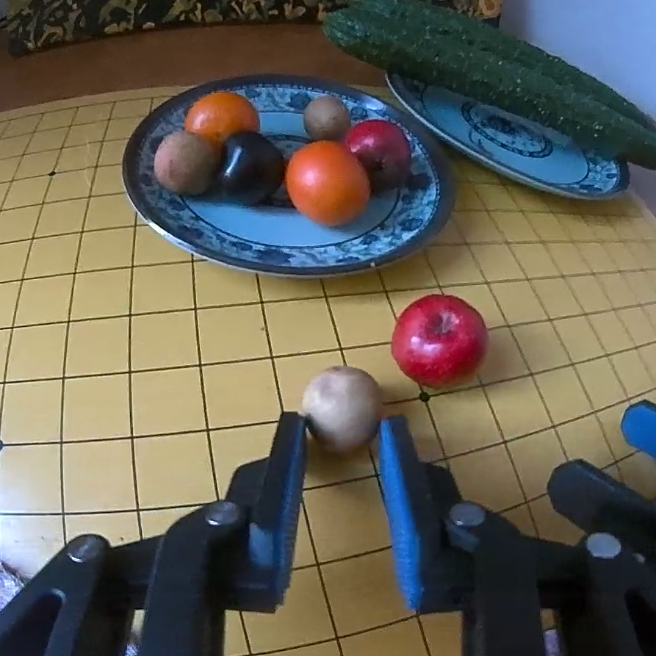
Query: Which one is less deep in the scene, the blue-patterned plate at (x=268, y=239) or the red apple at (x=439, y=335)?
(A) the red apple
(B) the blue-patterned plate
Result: A
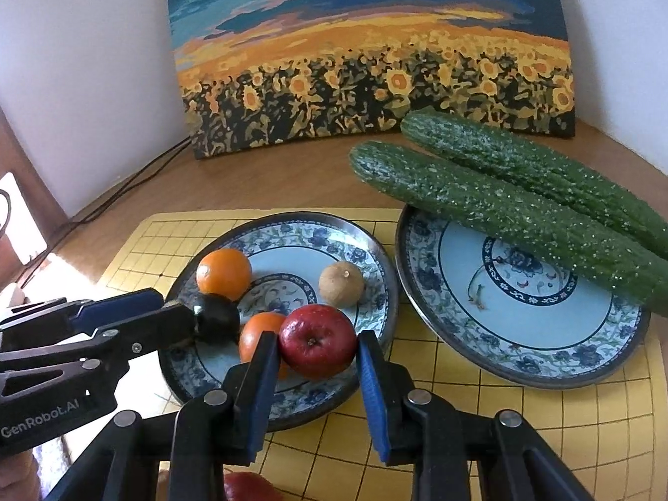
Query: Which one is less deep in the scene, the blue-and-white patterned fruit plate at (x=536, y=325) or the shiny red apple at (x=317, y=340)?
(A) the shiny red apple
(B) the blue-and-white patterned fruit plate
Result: A
